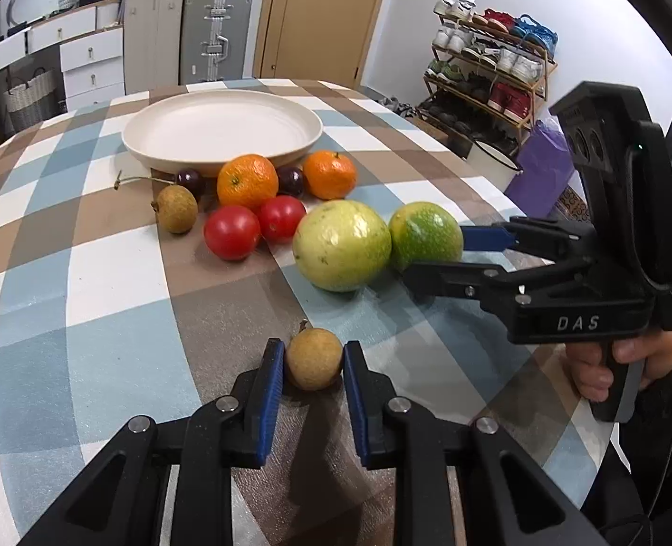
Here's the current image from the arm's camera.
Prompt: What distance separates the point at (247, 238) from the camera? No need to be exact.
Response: 195 millimeters

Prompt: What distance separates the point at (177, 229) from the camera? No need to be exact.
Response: 203 millimeters

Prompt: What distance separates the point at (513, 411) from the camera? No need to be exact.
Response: 176 millimeters

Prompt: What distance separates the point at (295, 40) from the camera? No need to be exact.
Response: 1971 millimeters

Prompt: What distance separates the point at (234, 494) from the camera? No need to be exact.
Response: 110 millimeters

